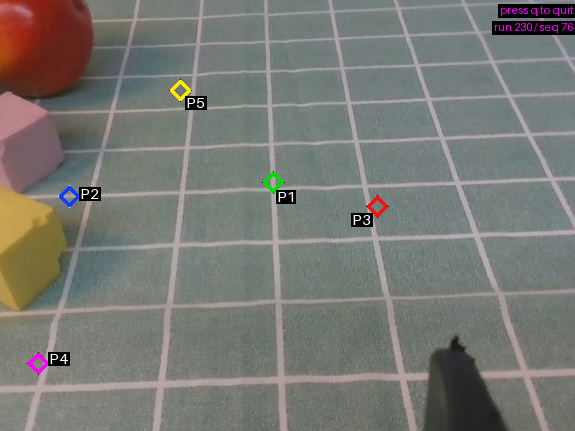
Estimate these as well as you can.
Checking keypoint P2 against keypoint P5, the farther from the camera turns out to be keypoint P5.
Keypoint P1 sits 35 centimeters from the camera.
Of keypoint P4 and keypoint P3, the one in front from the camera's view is keypoint P4.
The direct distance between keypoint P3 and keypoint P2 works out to 16 centimeters.
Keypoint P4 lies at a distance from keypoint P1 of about 15 centimeters.
